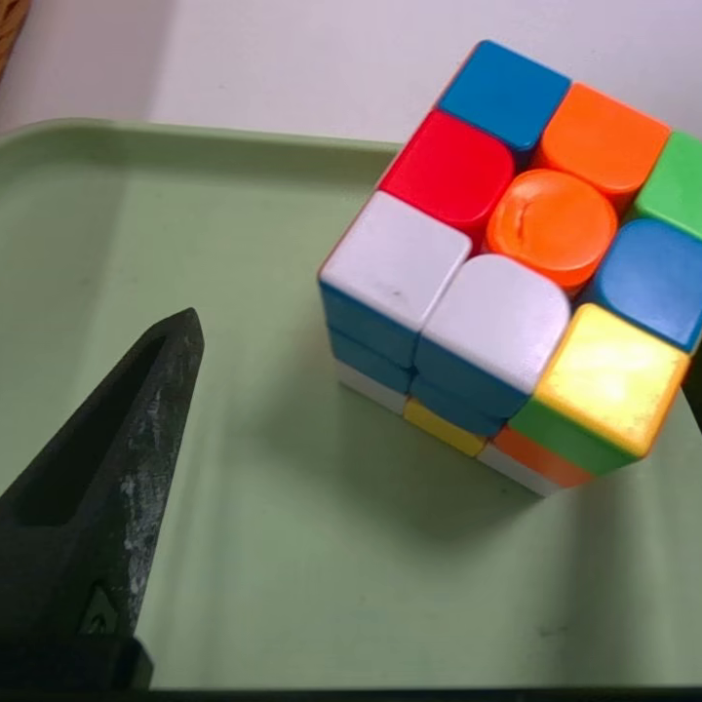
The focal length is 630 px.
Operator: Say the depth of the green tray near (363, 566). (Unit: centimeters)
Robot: About 13.8 cm.
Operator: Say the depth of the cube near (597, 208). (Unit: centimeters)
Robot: About 10.3 cm.
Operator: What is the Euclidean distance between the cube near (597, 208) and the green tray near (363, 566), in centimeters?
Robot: About 8.8 cm.
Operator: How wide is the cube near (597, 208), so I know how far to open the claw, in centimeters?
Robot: About 5.6 cm.
